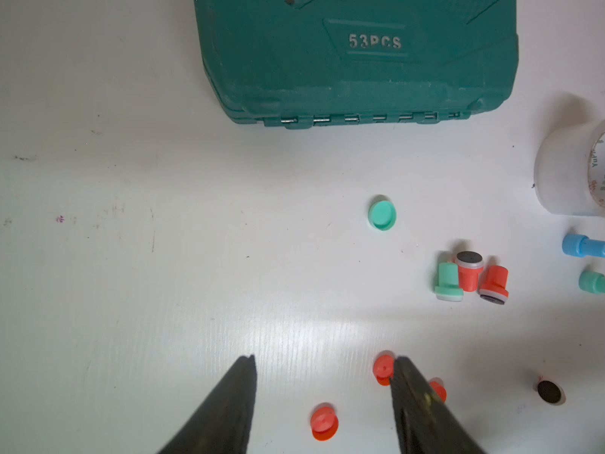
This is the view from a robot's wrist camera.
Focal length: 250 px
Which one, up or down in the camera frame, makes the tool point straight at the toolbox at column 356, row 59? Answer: up
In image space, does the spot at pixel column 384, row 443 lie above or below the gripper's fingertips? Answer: below
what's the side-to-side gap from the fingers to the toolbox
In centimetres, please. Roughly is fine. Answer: right: 2 cm
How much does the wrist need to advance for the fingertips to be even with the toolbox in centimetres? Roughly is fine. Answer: 14 cm
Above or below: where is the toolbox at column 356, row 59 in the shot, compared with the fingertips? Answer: above
